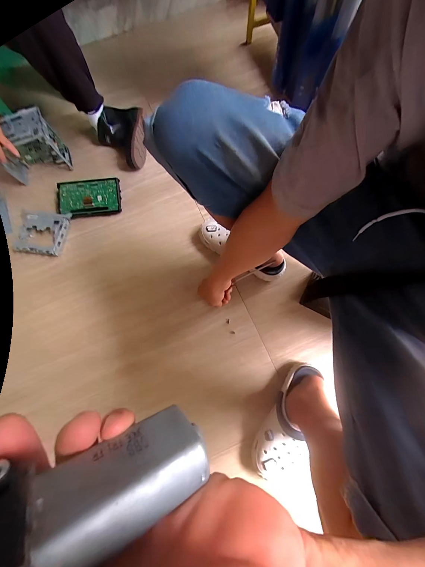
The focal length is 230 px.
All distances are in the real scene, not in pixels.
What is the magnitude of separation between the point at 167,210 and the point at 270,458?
746mm

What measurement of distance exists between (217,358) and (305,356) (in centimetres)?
24.0

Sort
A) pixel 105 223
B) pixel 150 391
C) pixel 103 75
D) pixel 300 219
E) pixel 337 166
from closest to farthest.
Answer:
pixel 337 166
pixel 300 219
pixel 150 391
pixel 105 223
pixel 103 75

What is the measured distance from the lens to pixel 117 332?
2.187 ft

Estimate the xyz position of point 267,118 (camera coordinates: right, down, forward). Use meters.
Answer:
(0.070, -0.211, 0.297)

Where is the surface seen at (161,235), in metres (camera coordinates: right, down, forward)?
(-0.165, -0.155, 0.753)

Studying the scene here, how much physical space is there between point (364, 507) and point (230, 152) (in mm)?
389

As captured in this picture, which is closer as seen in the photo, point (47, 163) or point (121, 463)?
point (121, 463)

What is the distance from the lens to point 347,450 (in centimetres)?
23.6

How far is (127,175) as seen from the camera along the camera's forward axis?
0.792 meters

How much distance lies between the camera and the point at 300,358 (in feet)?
2.077

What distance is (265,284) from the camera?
687 millimetres

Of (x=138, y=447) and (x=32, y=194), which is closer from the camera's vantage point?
(x=138, y=447)

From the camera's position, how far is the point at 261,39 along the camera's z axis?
2.785 ft

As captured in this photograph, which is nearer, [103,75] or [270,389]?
[270,389]

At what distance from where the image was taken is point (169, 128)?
0.952 ft

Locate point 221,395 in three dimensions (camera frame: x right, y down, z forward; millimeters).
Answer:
(23, 293, 610)

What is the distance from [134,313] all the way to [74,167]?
1.780ft

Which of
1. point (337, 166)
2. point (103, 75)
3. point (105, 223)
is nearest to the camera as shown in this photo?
point (337, 166)

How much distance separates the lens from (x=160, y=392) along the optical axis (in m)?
0.601

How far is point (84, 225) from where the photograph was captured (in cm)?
74.6

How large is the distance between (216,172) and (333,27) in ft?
1.792

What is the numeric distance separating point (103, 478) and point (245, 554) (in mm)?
58
